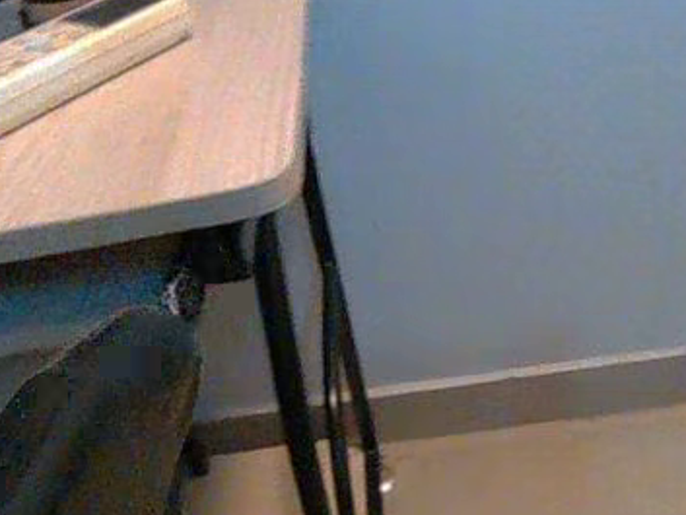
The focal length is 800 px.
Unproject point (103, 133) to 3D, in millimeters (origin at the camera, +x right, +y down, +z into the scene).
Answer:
(-97, -50, 329)

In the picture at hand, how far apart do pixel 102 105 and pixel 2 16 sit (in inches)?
6.93

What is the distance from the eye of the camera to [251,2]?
0.43 meters

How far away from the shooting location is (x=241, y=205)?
0.922 feet

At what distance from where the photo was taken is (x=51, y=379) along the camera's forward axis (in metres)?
0.08

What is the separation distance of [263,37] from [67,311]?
156mm

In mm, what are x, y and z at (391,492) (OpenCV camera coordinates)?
(65, 308, 1021)

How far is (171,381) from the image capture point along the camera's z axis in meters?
0.09

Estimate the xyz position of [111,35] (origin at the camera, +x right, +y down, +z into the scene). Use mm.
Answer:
(-103, -99, 365)

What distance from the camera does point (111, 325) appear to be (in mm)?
95

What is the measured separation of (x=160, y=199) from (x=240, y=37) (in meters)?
0.14

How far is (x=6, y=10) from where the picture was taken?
487 mm

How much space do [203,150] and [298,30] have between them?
11.0cm

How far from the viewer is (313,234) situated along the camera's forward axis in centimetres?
77.9

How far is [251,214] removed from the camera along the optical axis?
284 mm

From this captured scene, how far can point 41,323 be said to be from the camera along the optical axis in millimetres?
343

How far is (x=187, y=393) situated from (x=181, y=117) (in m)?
0.24
